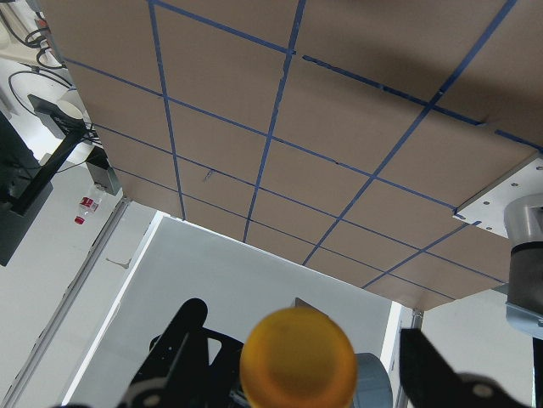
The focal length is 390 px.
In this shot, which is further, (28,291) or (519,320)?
(28,291)

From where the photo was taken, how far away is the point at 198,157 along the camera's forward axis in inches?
40.56

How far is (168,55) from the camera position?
0.731m

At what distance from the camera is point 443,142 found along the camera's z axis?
69.0cm

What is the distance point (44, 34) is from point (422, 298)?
4.418 ft

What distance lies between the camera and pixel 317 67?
2.091 feet

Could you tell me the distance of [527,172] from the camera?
2.192ft

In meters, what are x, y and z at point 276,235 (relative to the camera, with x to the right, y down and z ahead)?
(0.010, 0.103, 1.318)

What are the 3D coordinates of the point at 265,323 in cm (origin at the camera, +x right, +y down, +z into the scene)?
(-0.2, 3.9, 13.1)

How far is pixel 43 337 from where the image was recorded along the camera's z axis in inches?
49.37

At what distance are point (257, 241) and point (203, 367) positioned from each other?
1.293m

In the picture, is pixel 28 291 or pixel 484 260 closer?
pixel 484 260

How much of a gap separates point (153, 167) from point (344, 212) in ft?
1.901

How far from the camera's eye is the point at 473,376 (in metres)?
0.174

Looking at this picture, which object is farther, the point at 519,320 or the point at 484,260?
the point at 484,260

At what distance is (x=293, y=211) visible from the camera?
1.120 m

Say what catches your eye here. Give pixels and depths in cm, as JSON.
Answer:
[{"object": "cap", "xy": [297, 358], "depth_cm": 12.1}]

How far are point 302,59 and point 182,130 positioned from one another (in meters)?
0.406
